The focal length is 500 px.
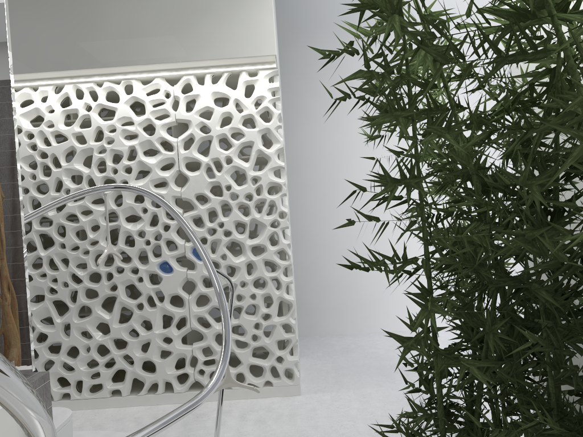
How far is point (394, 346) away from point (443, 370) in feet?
14.3

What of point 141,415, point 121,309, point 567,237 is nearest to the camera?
point 567,237

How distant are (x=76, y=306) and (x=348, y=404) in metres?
2.70

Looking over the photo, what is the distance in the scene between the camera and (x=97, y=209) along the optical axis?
4.80 m

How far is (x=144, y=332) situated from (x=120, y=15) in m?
2.89

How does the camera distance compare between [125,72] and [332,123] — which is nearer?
[125,72]

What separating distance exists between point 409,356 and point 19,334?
14.3ft

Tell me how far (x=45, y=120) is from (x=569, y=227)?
447 centimetres

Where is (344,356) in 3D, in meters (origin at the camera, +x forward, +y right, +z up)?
(5.98, 0.62, -1.64)

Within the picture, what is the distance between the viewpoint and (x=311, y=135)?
277 inches

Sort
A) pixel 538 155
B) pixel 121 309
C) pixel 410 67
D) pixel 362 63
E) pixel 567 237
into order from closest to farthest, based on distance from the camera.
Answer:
pixel 567 237 < pixel 538 155 < pixel 410 67 < pixel 121 309 < pixel 362 63

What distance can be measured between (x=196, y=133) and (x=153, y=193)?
3.31 feet

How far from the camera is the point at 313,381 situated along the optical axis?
517 cm

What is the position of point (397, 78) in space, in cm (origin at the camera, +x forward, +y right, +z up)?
(174, 36, 48)

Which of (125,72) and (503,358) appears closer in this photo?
(503,358)

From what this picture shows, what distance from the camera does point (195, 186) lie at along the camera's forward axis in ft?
15.7

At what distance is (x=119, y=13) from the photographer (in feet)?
14.4

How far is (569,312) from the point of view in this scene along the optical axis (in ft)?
6.60

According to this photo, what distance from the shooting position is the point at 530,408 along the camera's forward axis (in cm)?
175

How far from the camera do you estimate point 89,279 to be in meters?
4.85

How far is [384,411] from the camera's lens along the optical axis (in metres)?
4.29

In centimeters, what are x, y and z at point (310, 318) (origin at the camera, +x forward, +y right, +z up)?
(706, 26, -140)

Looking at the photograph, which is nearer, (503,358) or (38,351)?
(503,358)
